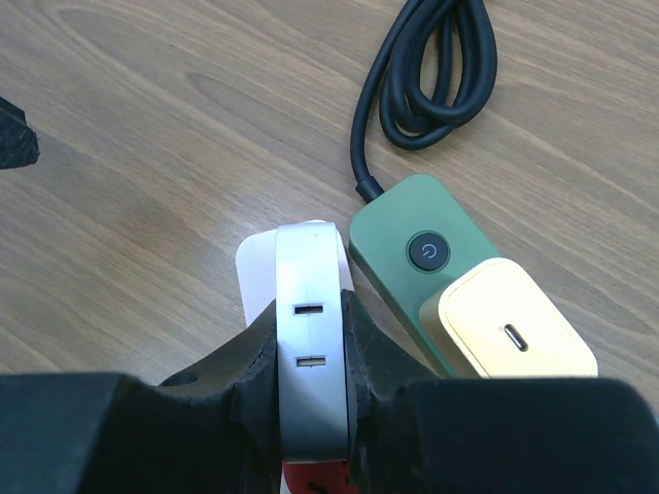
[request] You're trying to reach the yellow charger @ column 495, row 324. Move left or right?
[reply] That's right.
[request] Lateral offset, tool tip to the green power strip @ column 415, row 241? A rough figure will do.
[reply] About 0.04 m right, I think.
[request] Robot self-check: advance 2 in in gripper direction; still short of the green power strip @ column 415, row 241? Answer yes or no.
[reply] no
